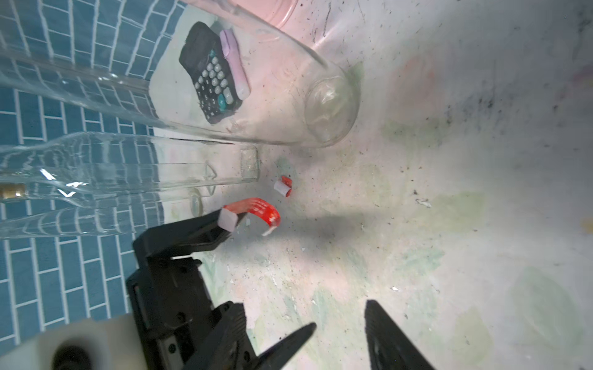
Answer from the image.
How far does the smaller red label scrap @ (284, 187) sit to either side of the jaws in mm? Count right as positive.
-21
How far ahead of the fingertips is the smaller red label scrap @ (284, 187), measured along the gripper's pointing direction in mm?
184
